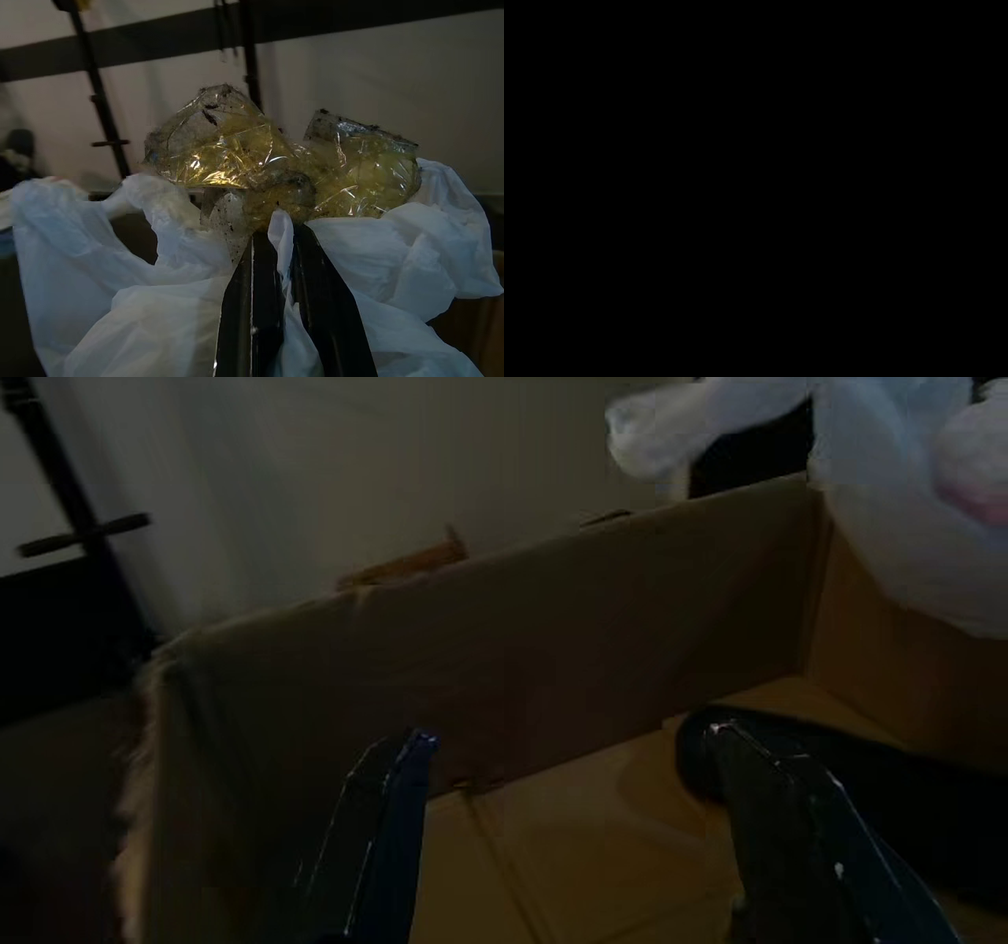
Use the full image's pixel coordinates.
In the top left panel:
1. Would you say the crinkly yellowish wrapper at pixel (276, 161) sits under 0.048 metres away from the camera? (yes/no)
no
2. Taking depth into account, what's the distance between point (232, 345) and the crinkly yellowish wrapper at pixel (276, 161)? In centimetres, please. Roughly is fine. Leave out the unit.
6
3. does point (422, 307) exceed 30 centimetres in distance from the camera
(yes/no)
no
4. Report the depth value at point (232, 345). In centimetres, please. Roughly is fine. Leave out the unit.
6
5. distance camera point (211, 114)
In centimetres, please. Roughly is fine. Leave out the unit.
13
